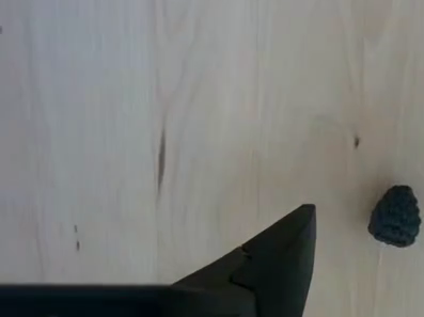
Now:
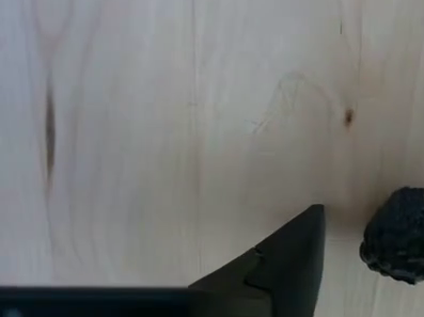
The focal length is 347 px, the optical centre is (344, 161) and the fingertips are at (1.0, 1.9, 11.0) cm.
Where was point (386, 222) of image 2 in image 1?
[384, 209]
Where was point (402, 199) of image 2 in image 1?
[393, 193]
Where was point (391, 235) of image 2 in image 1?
[388, 217]
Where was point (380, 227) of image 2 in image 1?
[380, 212]
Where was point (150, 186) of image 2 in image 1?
[225, 192]
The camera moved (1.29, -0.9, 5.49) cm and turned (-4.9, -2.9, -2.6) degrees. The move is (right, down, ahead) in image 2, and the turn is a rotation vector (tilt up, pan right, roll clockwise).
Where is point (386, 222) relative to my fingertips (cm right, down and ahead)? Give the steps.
Same point in image 1: (384, 209)
Lens distortion: small
With the camera's turn undone = (384, 209) rotated by (4.9, 2.9, 2.6) degrees = (400, 181)
Parallax in y = 181 - 222 = -41 px
Pixels from centre = 181 - 161 = 20 px
Depth = (focal length * move down - pixels from centre * move ahead) / parallax = (347 * (-0.9) - 20 * 5.49) / (-41) = (-312.3 - 109.8) / (-41) = -422.1 / (-41) = 10.3 cm
Right of the camera = (x - centre x) * depth / focal length = (386 - 344) * 10.3 / 347 = 1.2 cm
Down from the camera = (y - centre y) * depth / focal length = (222 - 161) * 10.3 / 347 = 1.8 cm
From the fingertips = (right, down, depth) - fingertips = (1.2, 1.8, 10.3) - (1.0, 1.9, 11.0) = (0.2, -0.1, -0.7) cm
Is that point where the fingertips would close? yes
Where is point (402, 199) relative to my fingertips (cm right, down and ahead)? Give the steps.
Same point in image 1: (393, 193)
Lens distortion: small
With the camera's turn undone = (393, 193) rotated by (4.9, 2.9, 2.6) degrees = (410, 166)
Parallax in y = 166 - 199 = -33 px
Pixels from centre = 166 - 161 = 5 px
Depth = (focal length * move down - pixels from centre * move ahead) / parallax = (347 * (-0.9) - 5 * 5.49) / (-33) = (-312.3 - 27.45) / (-33) = -339.75 / (-33) = 10.3 cm
Right of the camera = (x - centre x) * depth / focal length = (402 - 344) * 10.3 / 347 = 1.7 cm
Down from the camera = (y - centre y) * depth / focal length = (199 - 161) * 10.3 / 347 = 1.1 cm
From the fingertips = (right, down, depth) - fingertips = (1.7, 1.1, 10.3) - (1.0, 1.9, 11.0) = (0.7, -0.8, -0.7) cm
Is that point where the fingertips would close? yes
